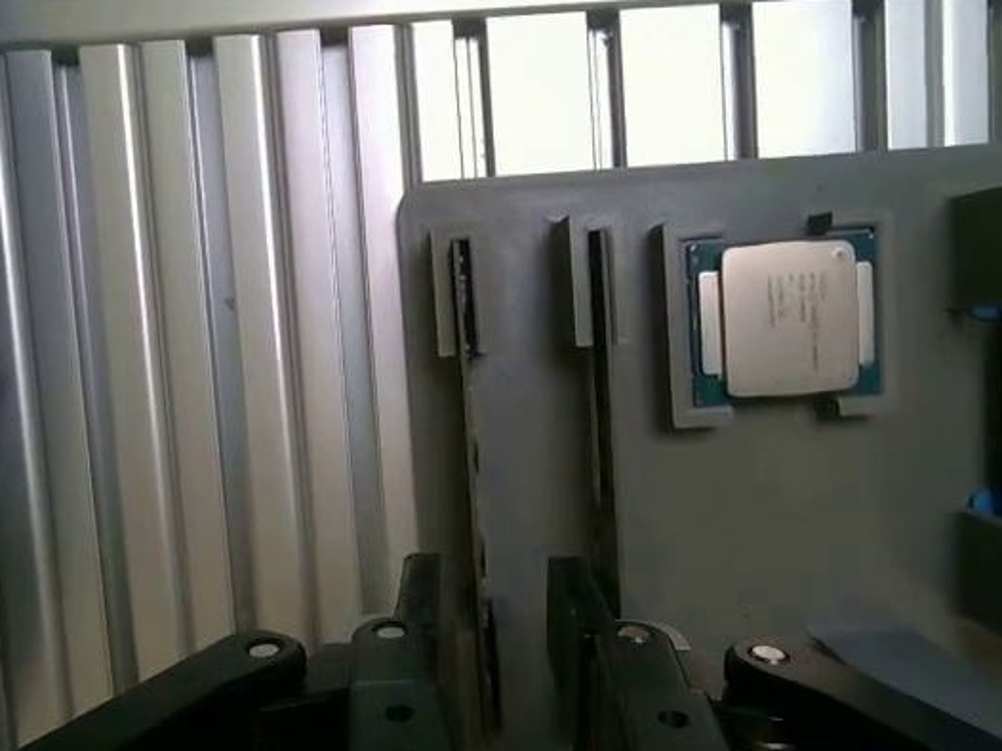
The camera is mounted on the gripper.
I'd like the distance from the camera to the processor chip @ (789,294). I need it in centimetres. About 20.5 centimetres from the camera.
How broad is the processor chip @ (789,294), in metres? Maybe 0.038 metres.
